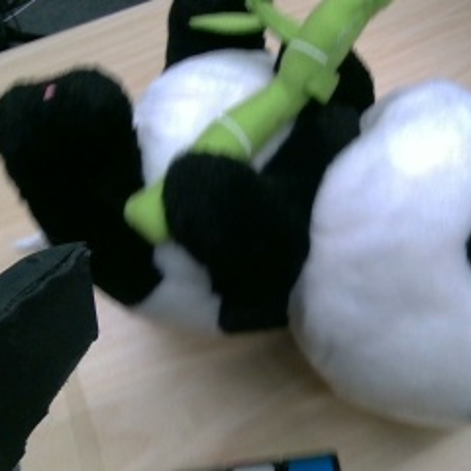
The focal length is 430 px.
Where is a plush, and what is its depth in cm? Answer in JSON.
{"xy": [350, 240], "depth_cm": 13.4}
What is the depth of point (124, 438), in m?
0.201
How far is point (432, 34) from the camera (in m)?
0.333
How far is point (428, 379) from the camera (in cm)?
13.2
